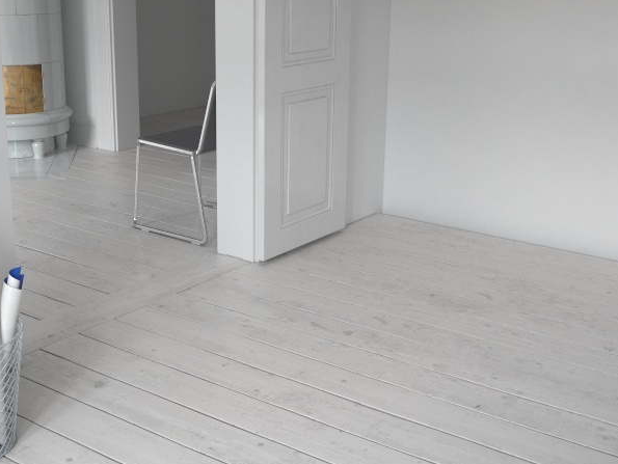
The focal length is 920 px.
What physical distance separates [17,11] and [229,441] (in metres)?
4.00

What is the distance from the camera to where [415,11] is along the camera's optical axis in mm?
4690

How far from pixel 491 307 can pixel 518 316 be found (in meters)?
0.12

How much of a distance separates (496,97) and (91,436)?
2.72 metres

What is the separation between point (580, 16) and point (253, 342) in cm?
218

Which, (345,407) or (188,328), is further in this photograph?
(188,328)

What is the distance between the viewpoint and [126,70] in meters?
6.33

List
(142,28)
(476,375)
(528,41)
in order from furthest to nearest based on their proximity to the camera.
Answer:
(142,28), (528,41), (476,375)

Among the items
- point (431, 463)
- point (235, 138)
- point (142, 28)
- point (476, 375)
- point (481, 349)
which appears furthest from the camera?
point (142, 28)

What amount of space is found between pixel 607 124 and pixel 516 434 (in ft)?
6.57

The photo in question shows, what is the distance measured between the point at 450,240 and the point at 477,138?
0.54m

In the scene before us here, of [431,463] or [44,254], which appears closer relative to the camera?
[431,463]

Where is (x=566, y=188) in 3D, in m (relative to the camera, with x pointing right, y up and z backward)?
(1.25, 0.21, -4.44)

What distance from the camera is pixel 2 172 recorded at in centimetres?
293

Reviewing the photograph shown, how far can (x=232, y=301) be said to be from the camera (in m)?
3.76

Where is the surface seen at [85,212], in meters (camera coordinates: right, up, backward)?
(-1.20, 0.11, -4.95)

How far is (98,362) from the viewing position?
126 inches

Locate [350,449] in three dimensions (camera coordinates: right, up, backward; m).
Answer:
(0.12, -0.63, -2.67)

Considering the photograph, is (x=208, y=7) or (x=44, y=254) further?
(x=208, y=7)

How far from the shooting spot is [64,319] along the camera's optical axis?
3.54 metres

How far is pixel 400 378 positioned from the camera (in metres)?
3.11

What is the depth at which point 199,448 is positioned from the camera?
2.66 m

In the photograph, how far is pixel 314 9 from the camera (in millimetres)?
4114
